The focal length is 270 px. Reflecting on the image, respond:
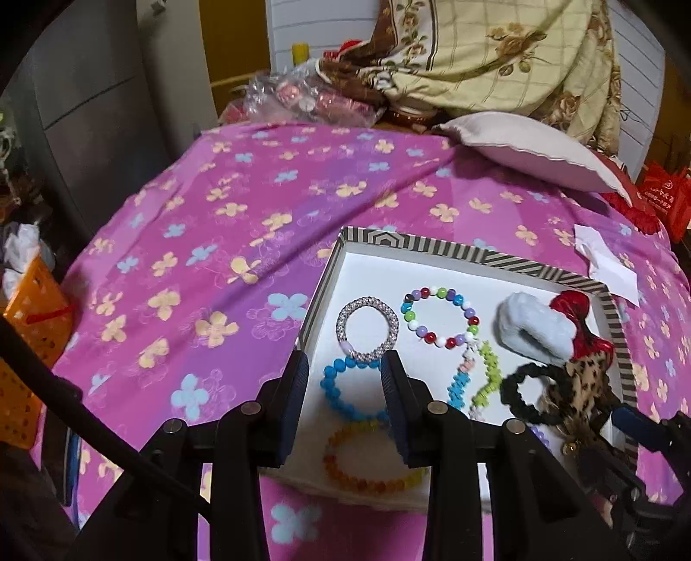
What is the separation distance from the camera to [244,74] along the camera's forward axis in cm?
80.9

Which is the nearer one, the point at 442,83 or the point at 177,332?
the point at 177,332

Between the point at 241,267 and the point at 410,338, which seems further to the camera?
the point at 241,267

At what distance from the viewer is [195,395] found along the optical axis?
18.9cm

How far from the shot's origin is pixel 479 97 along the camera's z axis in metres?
0.555

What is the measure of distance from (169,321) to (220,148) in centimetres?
42.4

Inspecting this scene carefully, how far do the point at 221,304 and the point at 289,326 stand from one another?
7.4 cm

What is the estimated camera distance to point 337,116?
627 mm

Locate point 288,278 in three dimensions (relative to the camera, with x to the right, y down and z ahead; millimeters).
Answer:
(-59, -12, 268)

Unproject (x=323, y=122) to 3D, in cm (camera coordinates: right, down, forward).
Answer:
(-6.3, -46.2, 62.8)

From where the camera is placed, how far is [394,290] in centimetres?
25.3

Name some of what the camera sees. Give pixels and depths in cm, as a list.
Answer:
- striped box [475,253]: 24.2 cm

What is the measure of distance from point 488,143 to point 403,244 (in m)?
0.250

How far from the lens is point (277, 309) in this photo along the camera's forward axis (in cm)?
24.5

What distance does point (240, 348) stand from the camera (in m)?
0.220

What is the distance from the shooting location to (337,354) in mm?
214

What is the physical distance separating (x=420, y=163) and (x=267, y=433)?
0.464 meters

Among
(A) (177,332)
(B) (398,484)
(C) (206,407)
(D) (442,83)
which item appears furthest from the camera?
(D) (442,83)
